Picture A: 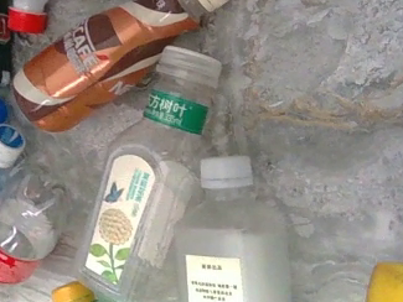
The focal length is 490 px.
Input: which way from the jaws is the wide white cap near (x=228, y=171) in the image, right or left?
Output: right
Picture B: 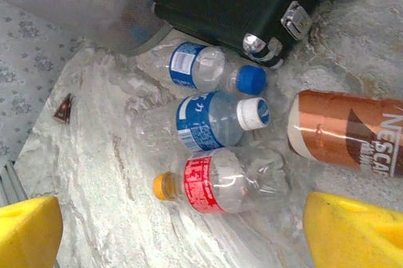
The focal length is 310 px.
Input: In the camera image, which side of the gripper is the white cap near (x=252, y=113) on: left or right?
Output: right
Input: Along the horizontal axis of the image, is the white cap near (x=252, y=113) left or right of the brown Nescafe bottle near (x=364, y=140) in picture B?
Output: left
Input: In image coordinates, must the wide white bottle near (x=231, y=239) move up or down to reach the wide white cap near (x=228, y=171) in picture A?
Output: up
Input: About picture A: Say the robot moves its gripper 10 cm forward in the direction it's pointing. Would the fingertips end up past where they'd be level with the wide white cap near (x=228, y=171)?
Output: no
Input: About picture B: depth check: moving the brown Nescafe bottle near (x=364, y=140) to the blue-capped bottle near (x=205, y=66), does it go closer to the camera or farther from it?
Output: farther
